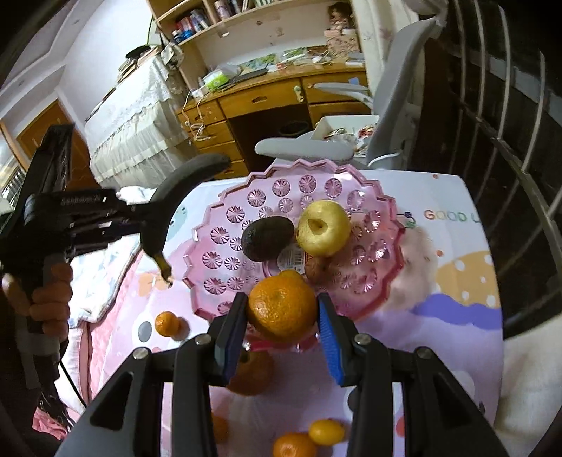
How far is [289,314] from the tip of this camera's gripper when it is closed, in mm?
26

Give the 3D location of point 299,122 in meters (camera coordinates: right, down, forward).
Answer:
(0.134, -0.910, 1.451)

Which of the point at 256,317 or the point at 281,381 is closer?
the point at 256,317

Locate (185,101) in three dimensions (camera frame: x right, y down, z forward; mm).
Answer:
(-688, -998, 1175)

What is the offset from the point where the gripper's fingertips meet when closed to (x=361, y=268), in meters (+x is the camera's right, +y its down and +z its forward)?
(0.090, -0.006, 0.103)

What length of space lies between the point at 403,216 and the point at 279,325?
27.5 cm

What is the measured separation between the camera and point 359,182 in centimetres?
26.8

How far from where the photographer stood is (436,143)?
60.1 cm

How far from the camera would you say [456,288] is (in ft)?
0.67

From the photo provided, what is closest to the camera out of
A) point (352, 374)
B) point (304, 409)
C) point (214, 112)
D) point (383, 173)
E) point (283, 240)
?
point (352, 374)

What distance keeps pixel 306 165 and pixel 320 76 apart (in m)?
0.81

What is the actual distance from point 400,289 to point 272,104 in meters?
1.08

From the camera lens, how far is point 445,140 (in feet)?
1.87

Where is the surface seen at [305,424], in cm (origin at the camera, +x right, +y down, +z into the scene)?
(2.5, 20.0, 17.1)

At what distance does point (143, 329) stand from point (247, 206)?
285 millimetres

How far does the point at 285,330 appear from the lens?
0.10 metres

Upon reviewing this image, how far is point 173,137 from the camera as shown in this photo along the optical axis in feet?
3.98

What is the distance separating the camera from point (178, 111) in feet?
3.49

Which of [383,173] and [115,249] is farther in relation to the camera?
[115,249]

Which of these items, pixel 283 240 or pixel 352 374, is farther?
pixel 283 240

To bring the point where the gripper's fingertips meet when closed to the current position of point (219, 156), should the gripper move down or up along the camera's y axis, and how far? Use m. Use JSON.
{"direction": "up", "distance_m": 0.123}

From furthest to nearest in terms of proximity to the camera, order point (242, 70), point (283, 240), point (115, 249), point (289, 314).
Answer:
1. point (242, 70)
2. point (115, 249)
3. point (283, 240)
4. point (289, 314)

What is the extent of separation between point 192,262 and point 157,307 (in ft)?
0.48

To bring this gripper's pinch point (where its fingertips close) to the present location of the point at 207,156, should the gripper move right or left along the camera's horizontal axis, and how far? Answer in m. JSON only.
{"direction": "left", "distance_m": 0.077}

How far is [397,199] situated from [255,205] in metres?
0.23

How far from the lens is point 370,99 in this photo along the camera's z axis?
679mm

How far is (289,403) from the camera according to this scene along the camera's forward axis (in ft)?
0.63
